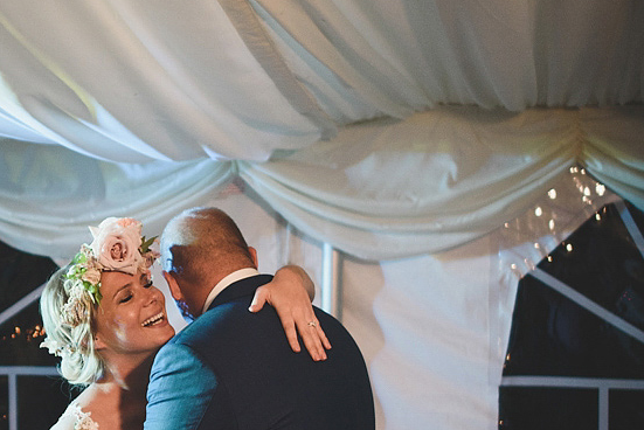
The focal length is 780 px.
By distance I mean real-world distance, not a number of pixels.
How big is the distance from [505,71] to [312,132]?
2.02ft

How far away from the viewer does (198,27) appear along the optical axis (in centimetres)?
166

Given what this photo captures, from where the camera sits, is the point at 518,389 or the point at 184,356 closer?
the point at 184,356

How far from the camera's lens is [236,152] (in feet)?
8.23

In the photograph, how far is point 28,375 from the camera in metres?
2.92

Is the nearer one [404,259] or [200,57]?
[200,57]

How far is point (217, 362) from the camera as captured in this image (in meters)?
1.43

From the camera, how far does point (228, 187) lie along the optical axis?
9.29 feet

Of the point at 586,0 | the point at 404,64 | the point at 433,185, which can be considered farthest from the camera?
the point at 433,185

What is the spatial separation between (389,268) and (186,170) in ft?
2.61

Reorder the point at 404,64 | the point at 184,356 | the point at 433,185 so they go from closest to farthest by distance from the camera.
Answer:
the point at 184,356, the point at 404,64, the point at 433,185

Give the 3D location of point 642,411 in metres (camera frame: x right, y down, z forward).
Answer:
(1.04, 0.66, 2.75)

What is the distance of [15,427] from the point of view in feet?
9.51

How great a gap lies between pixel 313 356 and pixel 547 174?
140 centimetres

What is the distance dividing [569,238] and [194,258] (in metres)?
1.54

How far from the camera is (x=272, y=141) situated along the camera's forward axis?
99.5 inches

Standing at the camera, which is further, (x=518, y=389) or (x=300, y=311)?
(x=518, y=389)

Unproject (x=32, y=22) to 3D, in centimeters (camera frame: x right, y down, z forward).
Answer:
(-59, -39, 156)

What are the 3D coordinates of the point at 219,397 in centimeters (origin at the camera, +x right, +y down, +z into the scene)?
(-19, 34, 141)

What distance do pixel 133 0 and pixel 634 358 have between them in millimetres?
2066

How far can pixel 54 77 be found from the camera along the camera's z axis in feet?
6.00

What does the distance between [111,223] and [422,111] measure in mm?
1185

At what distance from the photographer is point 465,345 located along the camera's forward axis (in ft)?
9.03
